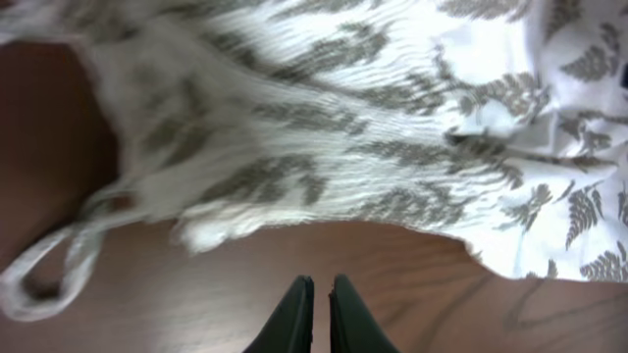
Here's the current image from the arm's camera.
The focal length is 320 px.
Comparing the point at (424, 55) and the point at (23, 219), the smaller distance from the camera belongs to the point at (23, 219).
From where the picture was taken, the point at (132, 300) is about 153mm away.
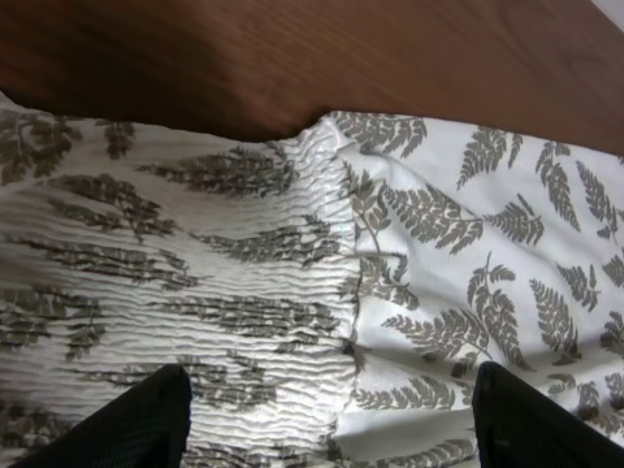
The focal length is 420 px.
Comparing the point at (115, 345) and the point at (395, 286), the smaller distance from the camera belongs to the point at (115, 345).
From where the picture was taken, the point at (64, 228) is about 167mm away.
